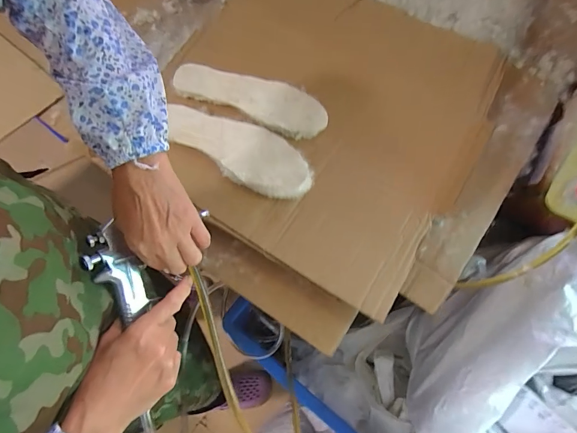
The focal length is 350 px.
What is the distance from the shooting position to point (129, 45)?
0.33 m

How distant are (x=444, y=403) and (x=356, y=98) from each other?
0.47m

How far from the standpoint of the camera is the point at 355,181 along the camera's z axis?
0.56 metres

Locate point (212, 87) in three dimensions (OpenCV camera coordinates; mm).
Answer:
(-132, -223, 598)

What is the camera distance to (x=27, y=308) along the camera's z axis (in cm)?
22.8

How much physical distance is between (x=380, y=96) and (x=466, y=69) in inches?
7.35

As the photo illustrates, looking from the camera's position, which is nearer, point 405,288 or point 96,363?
point 96,363

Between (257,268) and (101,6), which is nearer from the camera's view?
(101,6)

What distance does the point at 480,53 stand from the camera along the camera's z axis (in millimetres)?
642

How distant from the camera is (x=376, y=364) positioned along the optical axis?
2.171ft

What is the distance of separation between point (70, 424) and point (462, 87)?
68.5 centimetres

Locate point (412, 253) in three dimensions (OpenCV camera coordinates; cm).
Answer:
(18.0, 5.3, 50.1)

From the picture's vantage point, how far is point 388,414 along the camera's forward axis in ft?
2.15

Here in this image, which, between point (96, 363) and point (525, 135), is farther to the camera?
point (525, 135)

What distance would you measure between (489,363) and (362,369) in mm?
292

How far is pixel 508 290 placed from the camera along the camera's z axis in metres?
0.53

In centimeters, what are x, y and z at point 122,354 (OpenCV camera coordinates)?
(-15.1, 12.5, 31.3)

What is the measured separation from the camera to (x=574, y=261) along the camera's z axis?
501 mm

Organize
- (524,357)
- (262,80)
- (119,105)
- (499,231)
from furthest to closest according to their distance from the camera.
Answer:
(499,231) → (262,80) → (524,357) → (119,105)

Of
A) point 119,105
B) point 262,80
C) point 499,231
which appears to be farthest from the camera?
point 499,231

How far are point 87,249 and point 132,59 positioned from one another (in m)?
0.19

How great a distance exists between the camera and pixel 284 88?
605mm
